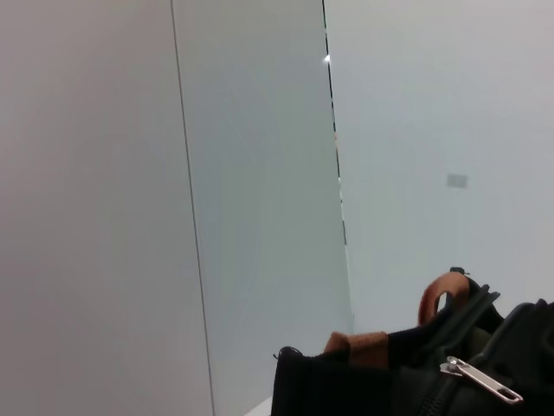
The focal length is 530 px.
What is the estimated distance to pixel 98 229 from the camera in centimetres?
50.2

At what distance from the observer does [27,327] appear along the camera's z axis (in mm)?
434

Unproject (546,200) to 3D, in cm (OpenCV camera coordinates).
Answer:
(41.0, -1.5, 79.3)

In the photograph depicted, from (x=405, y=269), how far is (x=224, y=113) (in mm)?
444

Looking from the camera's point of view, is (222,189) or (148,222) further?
(222,189)

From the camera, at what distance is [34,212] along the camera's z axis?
1.463 feet

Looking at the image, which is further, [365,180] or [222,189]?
[365,180]

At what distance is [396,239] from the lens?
3.046 feet

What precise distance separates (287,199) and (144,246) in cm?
30.9

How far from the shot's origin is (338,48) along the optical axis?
0.943 metres

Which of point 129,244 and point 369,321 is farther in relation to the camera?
point 369,321

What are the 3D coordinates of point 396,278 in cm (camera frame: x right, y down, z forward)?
(22.2, 12.1, 93.6)

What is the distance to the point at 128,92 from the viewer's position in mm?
545

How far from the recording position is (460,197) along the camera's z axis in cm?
86.0

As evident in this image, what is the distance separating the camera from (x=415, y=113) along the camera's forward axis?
0.884 m

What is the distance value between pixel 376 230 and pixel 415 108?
0.221 meters

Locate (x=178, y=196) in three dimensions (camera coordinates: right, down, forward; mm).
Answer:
(-105, -16, 600)

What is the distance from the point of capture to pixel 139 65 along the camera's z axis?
1.842ft

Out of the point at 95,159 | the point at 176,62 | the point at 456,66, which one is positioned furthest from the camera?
the point at 456,66

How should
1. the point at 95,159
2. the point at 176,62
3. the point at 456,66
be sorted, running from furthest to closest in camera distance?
the point at 456,66, the point at 176,62, the point at 95,159

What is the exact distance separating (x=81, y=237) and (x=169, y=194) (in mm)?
125

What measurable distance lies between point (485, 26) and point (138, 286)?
0.644 metres

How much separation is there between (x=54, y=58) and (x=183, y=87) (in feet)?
0.567
